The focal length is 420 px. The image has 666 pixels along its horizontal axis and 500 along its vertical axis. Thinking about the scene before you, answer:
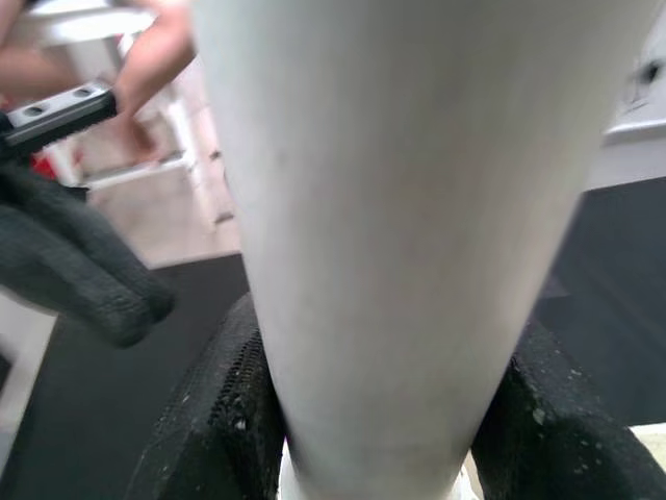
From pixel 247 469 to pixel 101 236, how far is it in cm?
11.8

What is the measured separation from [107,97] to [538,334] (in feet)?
0.639

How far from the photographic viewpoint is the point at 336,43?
0.125 feet

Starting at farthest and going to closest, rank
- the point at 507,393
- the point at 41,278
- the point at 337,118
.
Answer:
the point at 41,278 → the point at 507,393 → the point at 337,118

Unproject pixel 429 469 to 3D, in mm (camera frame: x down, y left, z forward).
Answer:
(36, -15, 67)

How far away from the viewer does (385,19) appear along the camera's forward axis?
3.6 centimetres

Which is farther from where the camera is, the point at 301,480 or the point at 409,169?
the point at 301,480

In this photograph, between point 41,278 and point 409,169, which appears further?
point 41,278

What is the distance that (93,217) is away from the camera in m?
0.152

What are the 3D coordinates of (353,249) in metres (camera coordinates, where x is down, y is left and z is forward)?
(0.001, -0.002, 0.050)

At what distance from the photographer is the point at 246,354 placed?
6.6 cm

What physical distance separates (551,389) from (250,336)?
46 millimetres

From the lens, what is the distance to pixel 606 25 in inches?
1.48

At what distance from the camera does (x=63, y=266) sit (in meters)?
0.138

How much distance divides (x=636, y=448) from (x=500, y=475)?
2.0 centimetres

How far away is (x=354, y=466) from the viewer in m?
0.065

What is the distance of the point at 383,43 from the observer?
0.037 m

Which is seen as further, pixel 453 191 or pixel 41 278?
pixel 41 278

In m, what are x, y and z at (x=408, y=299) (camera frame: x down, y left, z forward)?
(0.007, -0.009, 0.052)

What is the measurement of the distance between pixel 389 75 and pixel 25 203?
160 mm

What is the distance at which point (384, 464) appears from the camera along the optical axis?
6.4 cm

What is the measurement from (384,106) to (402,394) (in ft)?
0.118

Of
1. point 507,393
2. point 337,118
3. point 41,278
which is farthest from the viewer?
point 41,278
